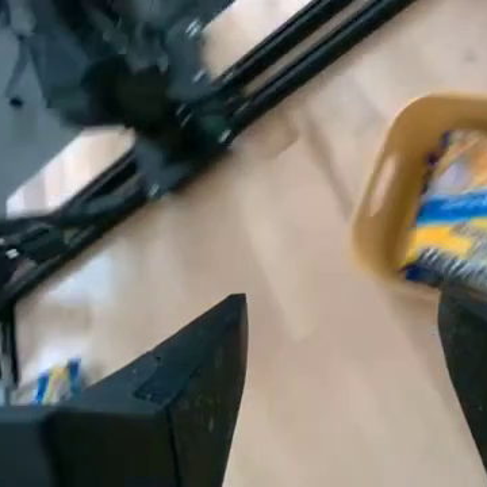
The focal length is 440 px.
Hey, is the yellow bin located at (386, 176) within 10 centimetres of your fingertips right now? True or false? False
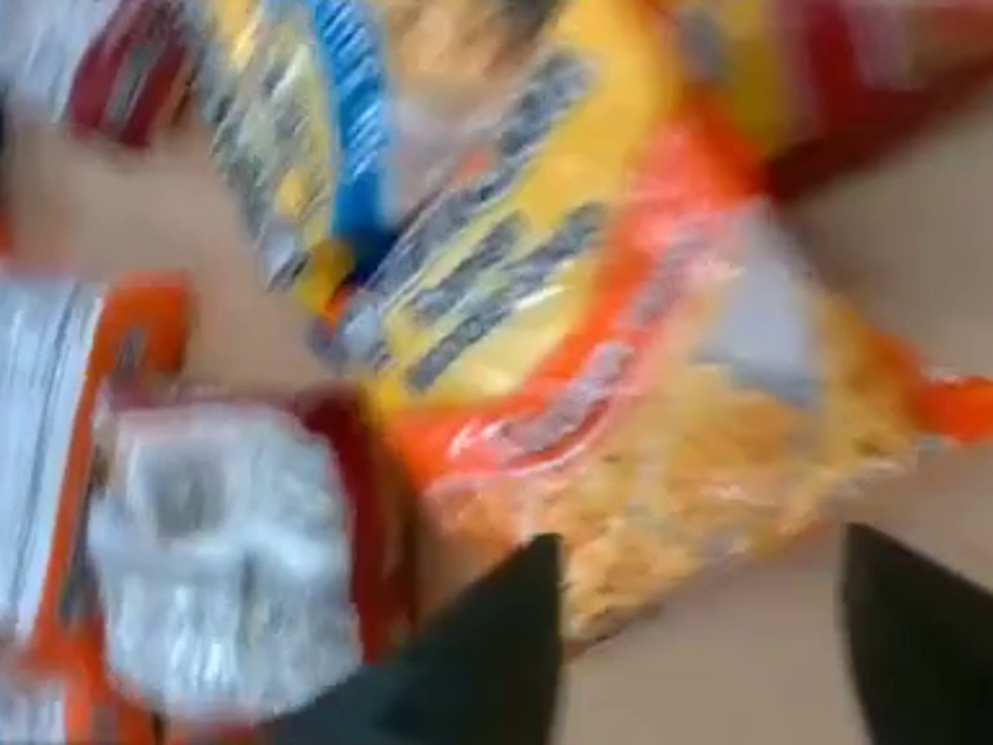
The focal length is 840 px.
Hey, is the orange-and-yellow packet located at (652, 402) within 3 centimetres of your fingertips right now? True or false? False
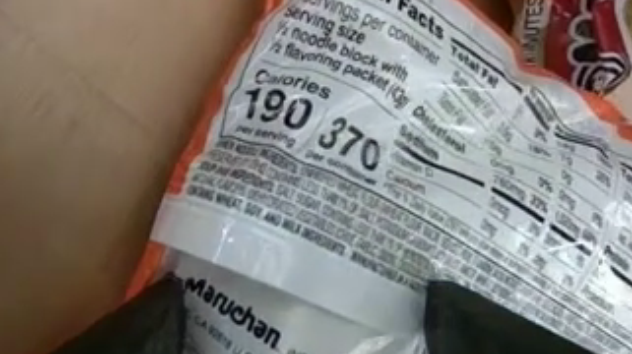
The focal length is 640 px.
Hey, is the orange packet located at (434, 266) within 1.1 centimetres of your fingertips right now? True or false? False
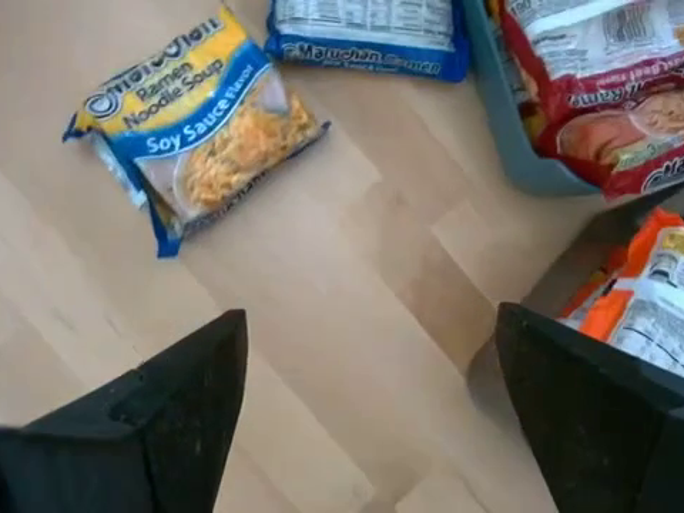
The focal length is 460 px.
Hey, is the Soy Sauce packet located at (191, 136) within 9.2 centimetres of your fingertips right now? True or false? False
